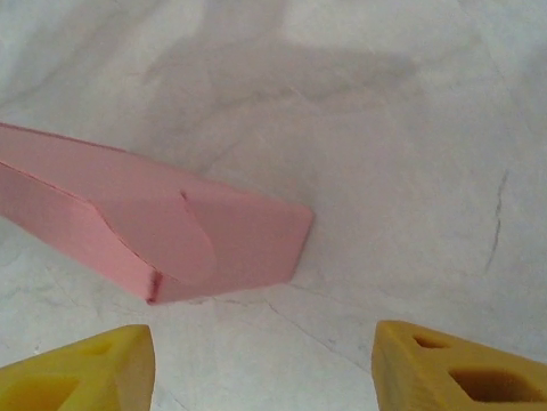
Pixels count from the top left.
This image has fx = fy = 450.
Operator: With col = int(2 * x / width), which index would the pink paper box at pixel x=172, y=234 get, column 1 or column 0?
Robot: column 0
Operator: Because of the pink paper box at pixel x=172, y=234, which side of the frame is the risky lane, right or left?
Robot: left
